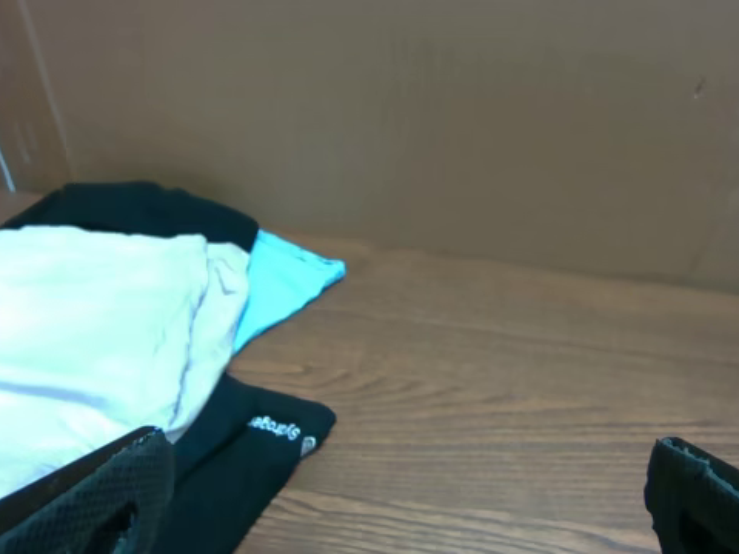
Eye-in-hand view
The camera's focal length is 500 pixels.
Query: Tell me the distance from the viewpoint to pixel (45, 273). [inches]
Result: 18.8 inches
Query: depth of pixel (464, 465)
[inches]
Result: 14.3 inches
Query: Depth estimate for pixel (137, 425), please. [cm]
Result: 33.1 centimetres
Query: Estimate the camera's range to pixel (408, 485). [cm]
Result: 34.6 centimetres
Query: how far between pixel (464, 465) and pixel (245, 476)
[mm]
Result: 154 millimetres
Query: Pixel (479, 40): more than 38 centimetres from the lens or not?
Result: yes
